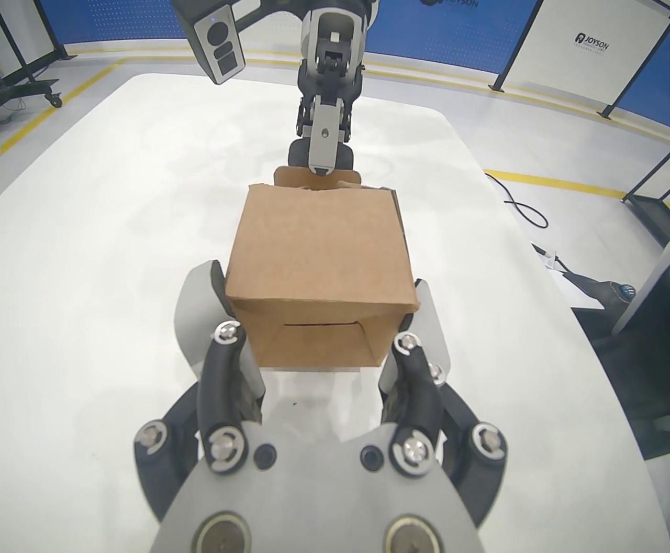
Let me know whether the carton exceeds 100 millimeters in width. Return JSON.
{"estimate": false}
